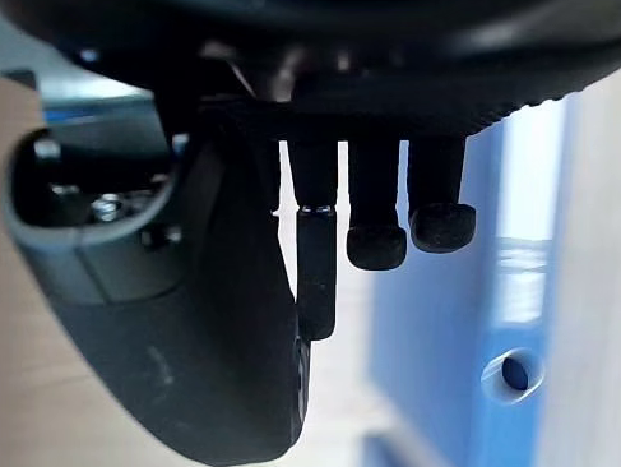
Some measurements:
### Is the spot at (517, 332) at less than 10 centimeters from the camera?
nope

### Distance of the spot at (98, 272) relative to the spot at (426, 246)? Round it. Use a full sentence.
Between the spot at (426, 246) and the spot at (98, 272), the distance is 10 centimeters.

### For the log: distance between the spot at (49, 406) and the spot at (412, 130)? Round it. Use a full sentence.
The distance of the spot at (49, 406) from the spot at (412, 130) is about 42 centimeters.

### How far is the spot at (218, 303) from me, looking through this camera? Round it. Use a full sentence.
From the viewpoint of this photo, the spot at (218, 303) is 6 centimeters away.

